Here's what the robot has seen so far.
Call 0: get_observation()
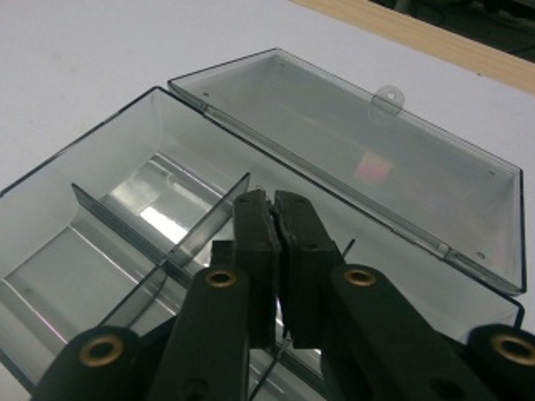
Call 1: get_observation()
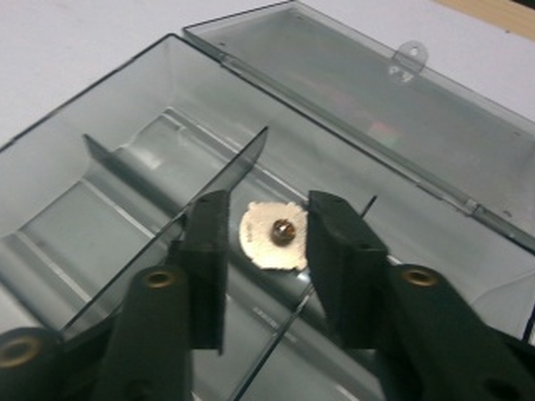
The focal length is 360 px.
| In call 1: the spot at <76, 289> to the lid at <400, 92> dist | 22 cm |
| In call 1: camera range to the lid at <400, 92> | 24 cm |
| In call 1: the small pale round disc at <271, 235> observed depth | 17 cm |
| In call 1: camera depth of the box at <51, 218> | 16 cm |
